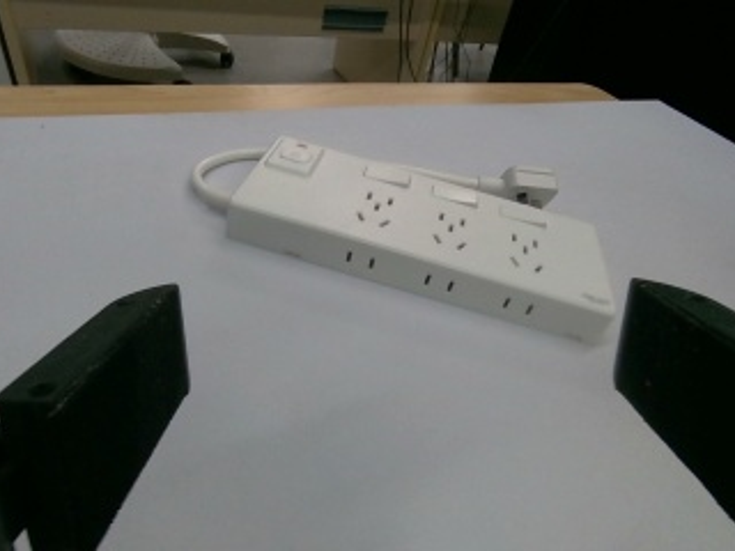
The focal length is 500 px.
camera to the spot at pixel x=380, y=281 distance pls
Measure in millimetres.
276
Which sits in front relative to the camera, the spot at pixel x=364, y=480 or the white plug at x=529, y=180?
spot at pixel x=364, y=480
Measure the straight-line distance from the white plug at x=529, y=180 to the spot at pixel x=364, y=480. Measure in millimetres.
230
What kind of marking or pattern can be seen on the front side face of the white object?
It has three pairs of short dark vertical slots spaced along it.
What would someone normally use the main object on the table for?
It is a power strip, used to plug several electrical devices into one wall outlet.
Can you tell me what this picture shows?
A white power strip with its cord and plug lies on a pale tabletop between two dark gripper fingers, with part of a room behind it.
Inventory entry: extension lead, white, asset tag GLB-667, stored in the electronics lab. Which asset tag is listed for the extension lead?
GLB-667
